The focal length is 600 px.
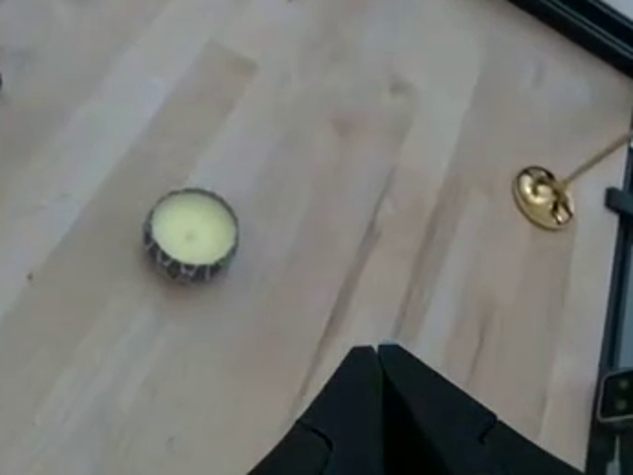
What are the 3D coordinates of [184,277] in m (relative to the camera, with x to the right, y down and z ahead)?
(-0.086, 0.027, 0.388)

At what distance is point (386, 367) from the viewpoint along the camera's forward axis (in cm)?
9.3

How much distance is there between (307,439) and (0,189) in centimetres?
39.1

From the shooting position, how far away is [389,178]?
51.5cm

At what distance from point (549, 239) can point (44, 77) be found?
17.58 inches

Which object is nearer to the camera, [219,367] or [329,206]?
[219,367]

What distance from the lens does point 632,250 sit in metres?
0.584

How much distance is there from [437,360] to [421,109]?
244mm

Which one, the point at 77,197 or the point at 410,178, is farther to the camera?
the point at 410,178

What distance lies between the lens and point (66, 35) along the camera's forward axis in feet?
1.532

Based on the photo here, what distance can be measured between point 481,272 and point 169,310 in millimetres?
262

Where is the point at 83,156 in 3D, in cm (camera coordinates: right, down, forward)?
(-16.6, -5.7, 42.6)

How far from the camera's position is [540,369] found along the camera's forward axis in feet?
1.576

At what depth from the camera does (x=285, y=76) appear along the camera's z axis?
526 millimetres

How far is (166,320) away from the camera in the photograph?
394 millimetres

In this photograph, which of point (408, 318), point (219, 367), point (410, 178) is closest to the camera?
point (219, 367)

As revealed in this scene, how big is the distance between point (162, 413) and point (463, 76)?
43.9 cm

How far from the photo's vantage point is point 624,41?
713 millimetres

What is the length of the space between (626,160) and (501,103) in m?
0.158

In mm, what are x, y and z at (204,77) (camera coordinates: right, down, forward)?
(-92, -131, 495)

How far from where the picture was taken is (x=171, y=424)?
36.6 cm

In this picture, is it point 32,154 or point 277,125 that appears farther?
point 277,125

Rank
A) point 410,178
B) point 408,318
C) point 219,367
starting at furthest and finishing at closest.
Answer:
point 410,178 > point 408,318 > point 219,367
